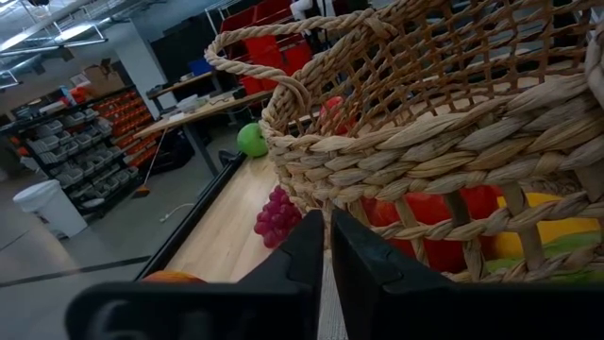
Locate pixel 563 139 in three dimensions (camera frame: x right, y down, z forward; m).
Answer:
(0.090, -0.012, 0.105)

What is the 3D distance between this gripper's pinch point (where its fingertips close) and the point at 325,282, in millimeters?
226

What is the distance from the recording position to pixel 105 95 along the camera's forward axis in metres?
4.311

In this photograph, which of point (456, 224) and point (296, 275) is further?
point (456, 224)

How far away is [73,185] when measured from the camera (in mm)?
3579

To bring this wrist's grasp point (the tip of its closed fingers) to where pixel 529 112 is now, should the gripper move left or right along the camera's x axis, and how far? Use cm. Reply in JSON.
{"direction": "right", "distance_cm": 6.8}

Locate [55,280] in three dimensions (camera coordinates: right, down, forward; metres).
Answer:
(-2.244, 0.959, 2.720)

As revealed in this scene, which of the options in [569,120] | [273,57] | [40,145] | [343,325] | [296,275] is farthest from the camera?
[40,145]

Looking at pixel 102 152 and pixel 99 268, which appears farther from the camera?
pixel 102 152

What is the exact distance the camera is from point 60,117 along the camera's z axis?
143.47 inches

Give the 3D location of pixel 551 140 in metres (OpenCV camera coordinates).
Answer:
(0.087, -0.012, 0.106)

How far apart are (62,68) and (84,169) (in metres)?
2.321

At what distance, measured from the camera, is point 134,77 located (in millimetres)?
5057

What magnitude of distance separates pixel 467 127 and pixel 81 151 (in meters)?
4.622

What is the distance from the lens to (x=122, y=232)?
3.140 meters

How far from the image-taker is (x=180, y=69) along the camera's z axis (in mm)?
5057

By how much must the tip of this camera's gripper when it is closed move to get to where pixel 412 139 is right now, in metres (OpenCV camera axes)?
(0.031, -0.032, 0.007)

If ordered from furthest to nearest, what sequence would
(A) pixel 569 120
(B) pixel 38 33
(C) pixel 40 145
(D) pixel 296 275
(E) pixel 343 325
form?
(B) pixel 38 33
(C) pixel 40 145
(E) pixel 343 325
(A) pixel 569 120
(D) pixel 296 275

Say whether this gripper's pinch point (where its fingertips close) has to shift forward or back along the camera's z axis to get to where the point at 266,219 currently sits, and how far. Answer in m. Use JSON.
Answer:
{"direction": "forward", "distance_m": 0.304}

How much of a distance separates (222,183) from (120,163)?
4253mm

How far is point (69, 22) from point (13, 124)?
2.385 m

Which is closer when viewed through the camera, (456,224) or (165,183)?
(456,224)

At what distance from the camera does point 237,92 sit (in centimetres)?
255.6

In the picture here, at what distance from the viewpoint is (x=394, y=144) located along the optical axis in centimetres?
12.0

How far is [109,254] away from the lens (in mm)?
2794

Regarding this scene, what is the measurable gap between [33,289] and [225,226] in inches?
131.03

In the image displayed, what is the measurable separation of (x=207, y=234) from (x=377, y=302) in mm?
483
